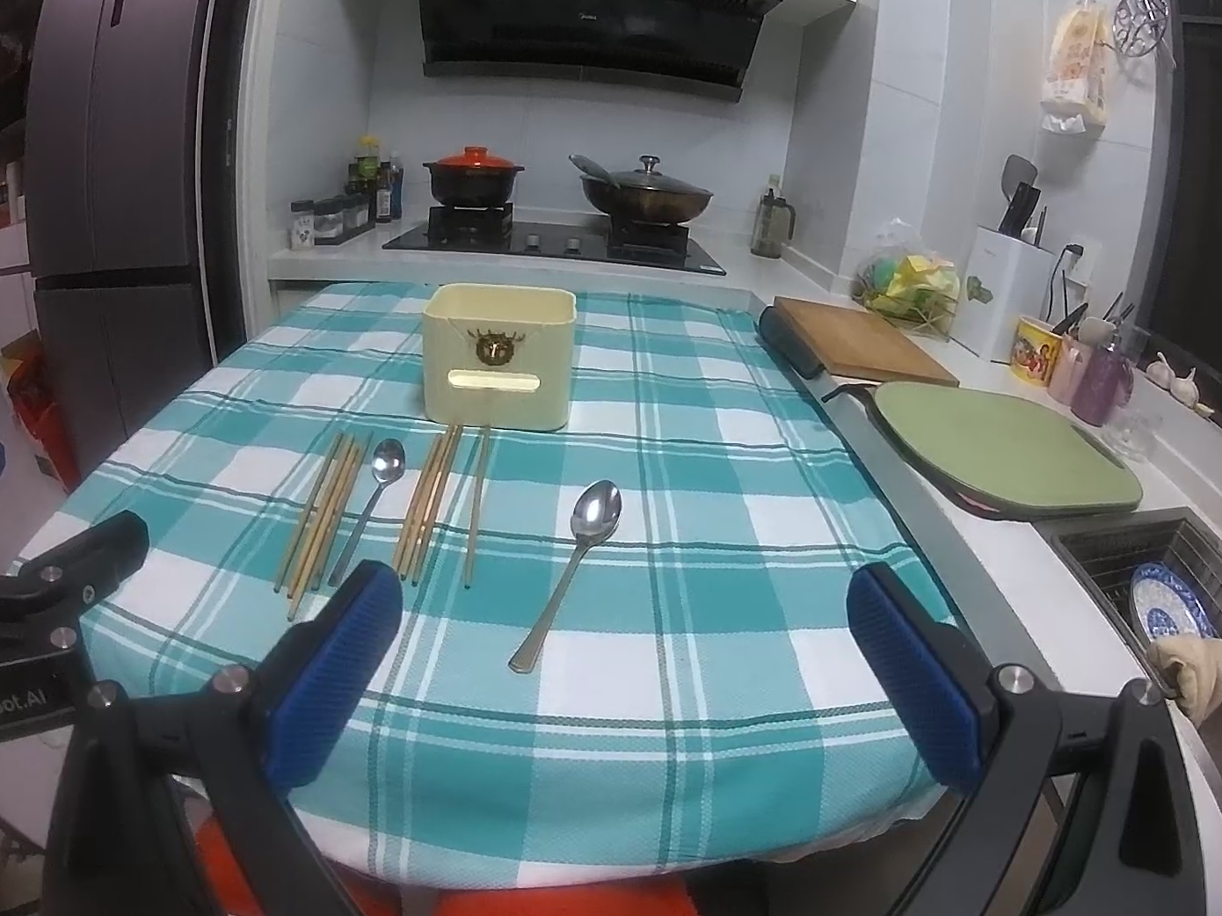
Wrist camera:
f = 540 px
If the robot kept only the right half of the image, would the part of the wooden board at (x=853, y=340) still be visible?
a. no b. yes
b
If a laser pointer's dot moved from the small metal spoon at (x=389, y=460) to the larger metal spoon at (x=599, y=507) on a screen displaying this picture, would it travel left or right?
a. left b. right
b
